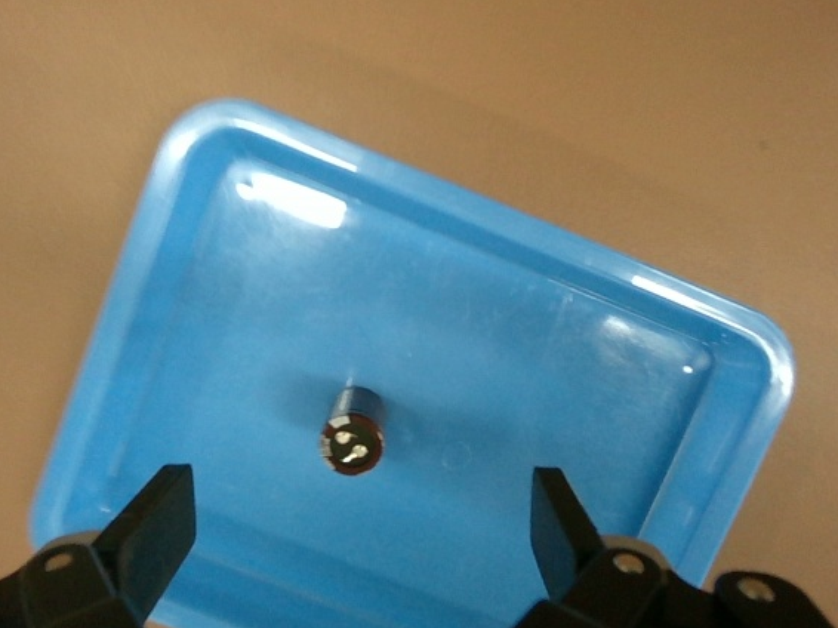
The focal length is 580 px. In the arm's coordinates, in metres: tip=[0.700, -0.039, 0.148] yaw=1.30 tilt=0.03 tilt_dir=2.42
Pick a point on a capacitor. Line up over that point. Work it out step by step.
Capacitor: at (353, 430)
Spot straight below the gripper: (375, 382)
Error right in the image ≈ -0.009 m
Error up in the image ≈ -0.011 m
Image right, in the arm's axes = (cos(yaw), sin(yaw)) = (cos(1.30), sin(1.30)) = (0.267, 0.964)
Image up, in the arm's axes = (-sin(yaw), cos(yaw)) = (-0.964, 0.267)
Move = error right · image right + error up · image up = -0.009 · (0.267, 0.964) + (-0.011) · (-0.964, 0.267) = (0.008, -0.012) m
Goal = tip + move = (0.700, -0.039) + (0.008, -0.012) = (0.708, -0.051) m
Length of the move = √(0.008² + (-0.012)²) = 0.014 m
Lined up before the move (within 0.02 m)? 0.014 < 0.02, so yes
